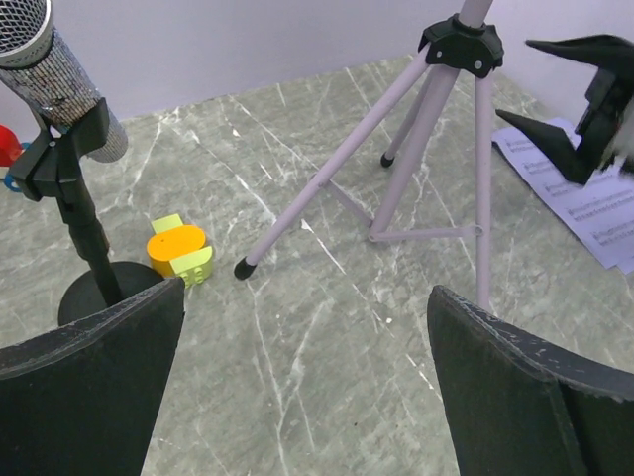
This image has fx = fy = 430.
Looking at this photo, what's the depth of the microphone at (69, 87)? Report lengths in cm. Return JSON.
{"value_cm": 25.4}
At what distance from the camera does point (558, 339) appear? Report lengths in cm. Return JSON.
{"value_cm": 51.6}
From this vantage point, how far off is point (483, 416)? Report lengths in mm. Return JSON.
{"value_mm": 97}
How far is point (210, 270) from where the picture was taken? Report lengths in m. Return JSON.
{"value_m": 0.484}
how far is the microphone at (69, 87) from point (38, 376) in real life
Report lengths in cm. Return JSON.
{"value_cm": 23.6}
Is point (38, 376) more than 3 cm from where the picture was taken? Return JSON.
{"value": true}
